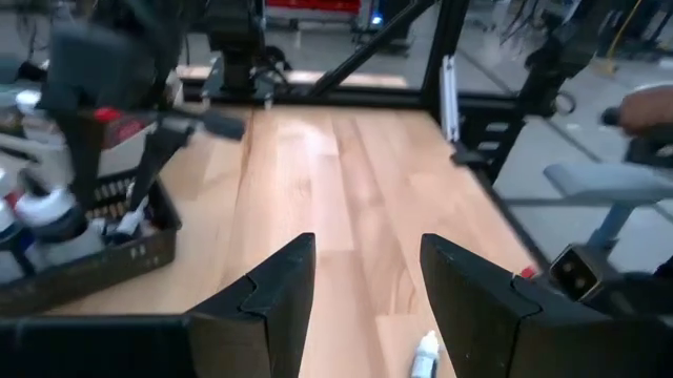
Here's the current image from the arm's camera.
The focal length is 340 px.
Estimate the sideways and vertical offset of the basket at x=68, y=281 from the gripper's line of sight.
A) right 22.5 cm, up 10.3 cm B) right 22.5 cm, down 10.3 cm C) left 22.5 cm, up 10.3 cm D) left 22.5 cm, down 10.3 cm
D)

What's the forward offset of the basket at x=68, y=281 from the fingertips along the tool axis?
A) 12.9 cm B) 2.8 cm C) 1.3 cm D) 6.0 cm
A)

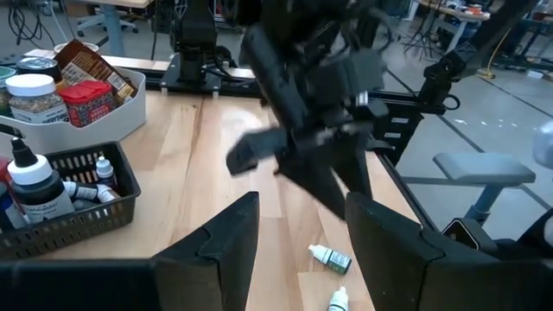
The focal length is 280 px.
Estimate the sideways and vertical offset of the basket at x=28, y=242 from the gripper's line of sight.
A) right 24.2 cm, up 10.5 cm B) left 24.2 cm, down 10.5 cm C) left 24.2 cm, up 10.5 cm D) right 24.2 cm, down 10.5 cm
B)

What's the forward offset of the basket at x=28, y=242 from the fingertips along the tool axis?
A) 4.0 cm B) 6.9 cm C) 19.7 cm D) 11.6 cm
D)

